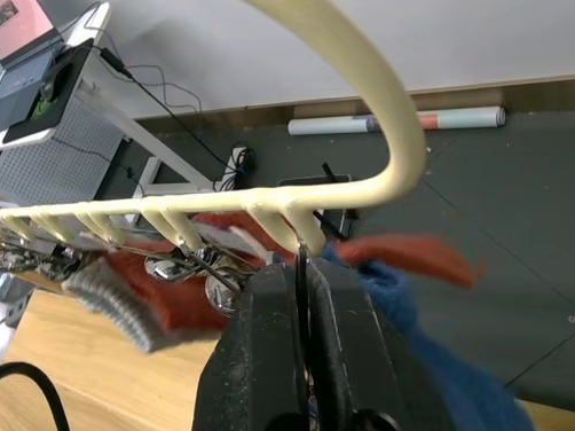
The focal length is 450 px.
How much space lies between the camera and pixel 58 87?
1.00 meters

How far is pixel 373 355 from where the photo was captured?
66mm

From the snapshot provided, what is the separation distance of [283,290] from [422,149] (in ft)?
0.12

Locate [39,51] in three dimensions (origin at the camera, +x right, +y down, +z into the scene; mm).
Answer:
(-671, -445, 1161)

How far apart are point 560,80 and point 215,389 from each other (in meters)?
1.18

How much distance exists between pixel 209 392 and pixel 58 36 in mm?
1280

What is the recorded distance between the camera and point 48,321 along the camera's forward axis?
608 mm

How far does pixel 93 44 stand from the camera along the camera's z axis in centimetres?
103.7

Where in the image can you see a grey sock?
(113, 297)

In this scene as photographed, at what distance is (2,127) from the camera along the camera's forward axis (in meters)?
1.08

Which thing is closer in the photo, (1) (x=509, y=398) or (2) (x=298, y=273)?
(2) (x=298, y=273)

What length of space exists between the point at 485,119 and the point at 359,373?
1.22 m

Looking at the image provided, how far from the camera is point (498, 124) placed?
1.14 m

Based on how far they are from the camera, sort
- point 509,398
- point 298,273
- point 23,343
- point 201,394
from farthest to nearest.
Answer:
point 23,343 > point 509,398 > point 298,273 > point 201,394

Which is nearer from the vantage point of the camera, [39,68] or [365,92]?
[365,92]

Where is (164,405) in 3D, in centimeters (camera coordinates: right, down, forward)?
(-12.6, 19.3, 44.1)

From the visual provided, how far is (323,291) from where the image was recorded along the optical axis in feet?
0.27

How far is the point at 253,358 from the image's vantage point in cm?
6.4
